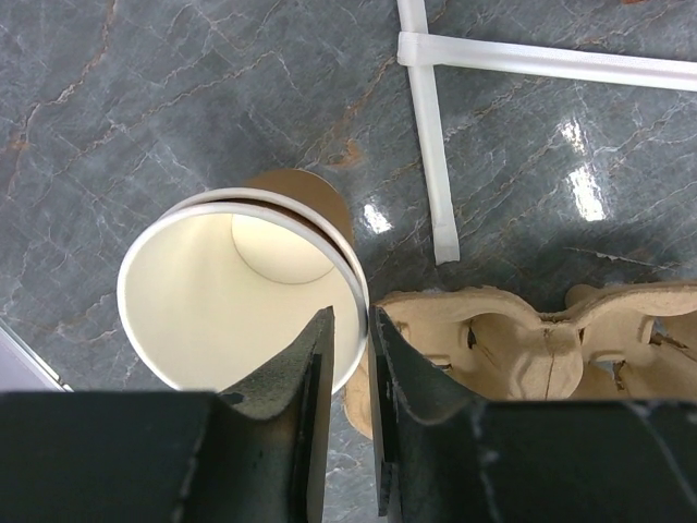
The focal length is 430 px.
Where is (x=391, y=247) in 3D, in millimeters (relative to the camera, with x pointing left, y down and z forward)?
(-21, -9, 250)

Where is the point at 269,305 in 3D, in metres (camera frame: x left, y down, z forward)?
(0.043, 0.021, 0.215)

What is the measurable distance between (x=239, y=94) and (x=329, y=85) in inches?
1.84

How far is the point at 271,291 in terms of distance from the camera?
224mm

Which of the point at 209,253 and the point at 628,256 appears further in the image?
the point at 628,256

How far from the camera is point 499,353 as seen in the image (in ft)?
0.772

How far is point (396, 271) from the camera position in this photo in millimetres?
256

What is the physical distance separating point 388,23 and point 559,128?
10.0 centimetres

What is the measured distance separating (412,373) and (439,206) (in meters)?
0.158

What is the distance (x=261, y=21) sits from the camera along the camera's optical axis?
203 millimetres

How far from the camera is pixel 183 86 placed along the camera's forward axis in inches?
8.55

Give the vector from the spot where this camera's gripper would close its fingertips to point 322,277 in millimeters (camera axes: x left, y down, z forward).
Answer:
(16, -11, 86)

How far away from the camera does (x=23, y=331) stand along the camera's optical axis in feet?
0.951

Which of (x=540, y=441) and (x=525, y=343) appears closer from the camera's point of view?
(x=540, y=441)

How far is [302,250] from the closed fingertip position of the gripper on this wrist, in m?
0.088

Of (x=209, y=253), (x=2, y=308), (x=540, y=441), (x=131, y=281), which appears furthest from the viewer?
(x=2, y=308)

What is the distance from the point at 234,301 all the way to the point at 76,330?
6.19 inches

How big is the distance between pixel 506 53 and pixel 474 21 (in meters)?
0.022

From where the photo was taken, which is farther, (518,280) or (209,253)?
(518,280)

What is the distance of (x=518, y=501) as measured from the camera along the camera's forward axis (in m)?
0.029

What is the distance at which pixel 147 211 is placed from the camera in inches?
9.75

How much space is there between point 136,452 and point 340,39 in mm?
212

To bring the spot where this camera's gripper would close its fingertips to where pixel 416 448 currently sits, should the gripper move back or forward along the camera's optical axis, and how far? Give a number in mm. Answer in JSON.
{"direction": "back", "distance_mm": 101}

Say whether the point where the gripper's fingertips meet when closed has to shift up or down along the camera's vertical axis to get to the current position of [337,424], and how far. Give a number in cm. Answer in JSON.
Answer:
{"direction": "down", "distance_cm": 10.0}

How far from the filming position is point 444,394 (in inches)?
2.94

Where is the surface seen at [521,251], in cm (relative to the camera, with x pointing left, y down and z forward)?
(-9.6, -0.7, 24.6)

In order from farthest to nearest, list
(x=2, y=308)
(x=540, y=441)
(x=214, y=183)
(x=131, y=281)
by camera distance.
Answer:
1. (x=2, y=308)
2. (x=214, y=183)
3. (x=131, y=281)
4. (x=540, y=441)
